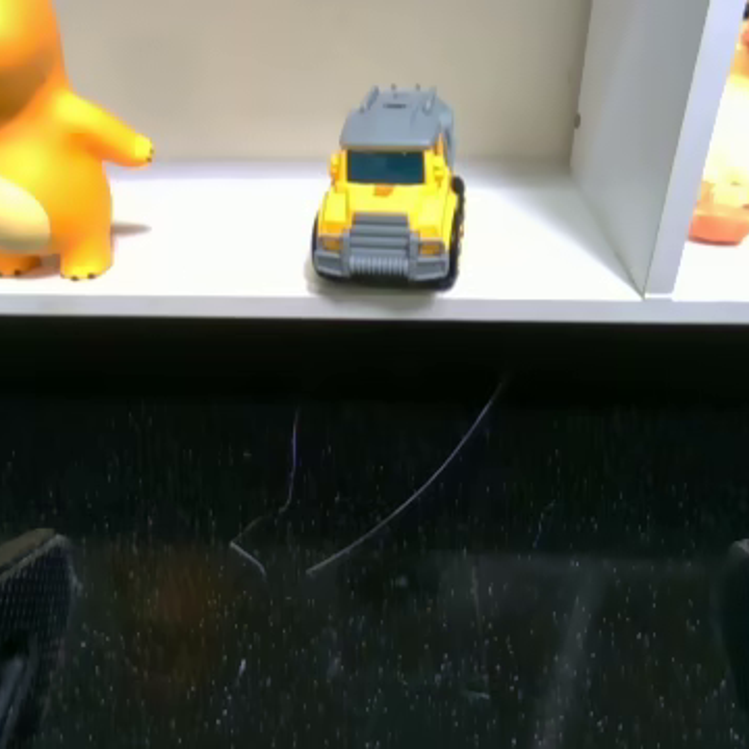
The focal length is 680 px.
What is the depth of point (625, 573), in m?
0.28
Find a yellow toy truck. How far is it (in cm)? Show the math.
Pixel: (390, 227)
Opposite edges: (384, 281), (399, 91)
Size in pixels = √((399 − 384)² + (281 − 91)²) = 191 px
Real size ≈ 7.8 cm
Distance = focal length × real size ÷ size in pixels = 680 × 7.8 ÷ 191 = 27.8 cm
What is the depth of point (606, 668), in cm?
24.7
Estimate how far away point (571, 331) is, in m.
0.46
